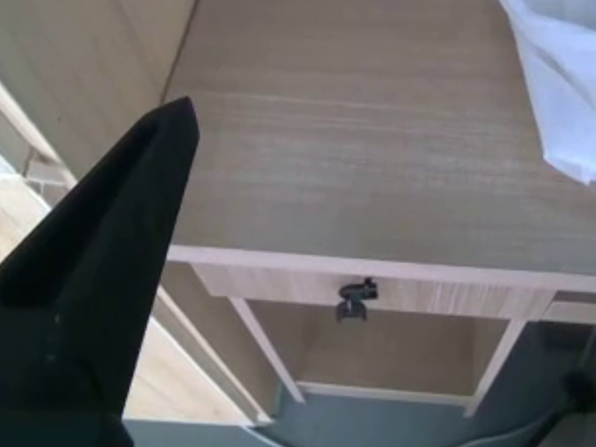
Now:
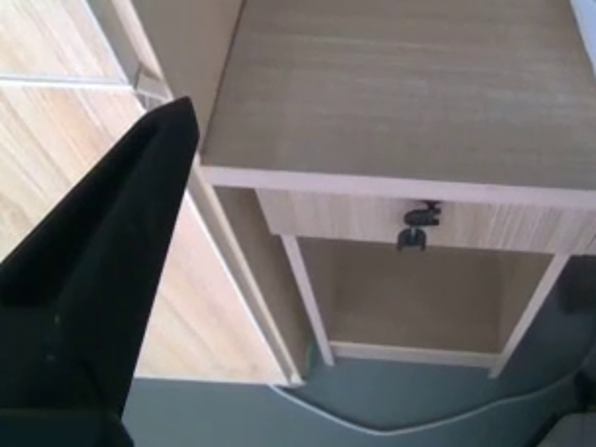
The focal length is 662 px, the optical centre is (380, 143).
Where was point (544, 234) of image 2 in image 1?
[494, 303]
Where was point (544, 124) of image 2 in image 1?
[488, 194]
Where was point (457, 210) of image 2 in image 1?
[399, 283]
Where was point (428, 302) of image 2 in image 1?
[399, 341]
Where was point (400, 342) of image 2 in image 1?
[370, 383]
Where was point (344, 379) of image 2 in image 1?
[316, 417]
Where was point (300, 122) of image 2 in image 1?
[228, 191]
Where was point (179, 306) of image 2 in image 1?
hidden
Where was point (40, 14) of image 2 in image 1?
out of view
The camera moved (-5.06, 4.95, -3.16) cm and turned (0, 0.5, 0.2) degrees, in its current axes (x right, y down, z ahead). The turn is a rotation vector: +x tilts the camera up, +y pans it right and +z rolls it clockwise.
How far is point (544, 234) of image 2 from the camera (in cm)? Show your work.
Match in image 1: (494, 303)
Lens distortion: small
With the camera's turn undone = (494, 303) rotated by (0, -0.5, -0.2) degrees = (489, 302)
Disparity in y = 302 - 234 = 68 px
Pixels from centre = 302 - 143 = 159 px
Depth = (focal length · move down - pixels from centre · move ahead) / disparity = (662 · 4.95 - 159 · (-3.16)) / 68 = (3276.9 - (-502.44)) / 68 = 3779.34 / 68 = 55.6 cm
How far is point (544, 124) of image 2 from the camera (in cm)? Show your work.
Match in image 1: (488, 194)
Lens distortion: small
With the camera's turn undone = (488, 194) rotated by (0, -0.5, -0.2) degrees = (482, 194)
Disparity in y = 194 - 124 = 70 px
Pixels from centre = 194 - 143 = 51 px
Depth = (focal length · move down - pixels from centre · move ahead) / disparity = (662 · 4.95 - 51 · (-3.16)) / 70 = (3276.9 - (-161.16)) / 70 = 3438.06 / 70 = 49.1 cm
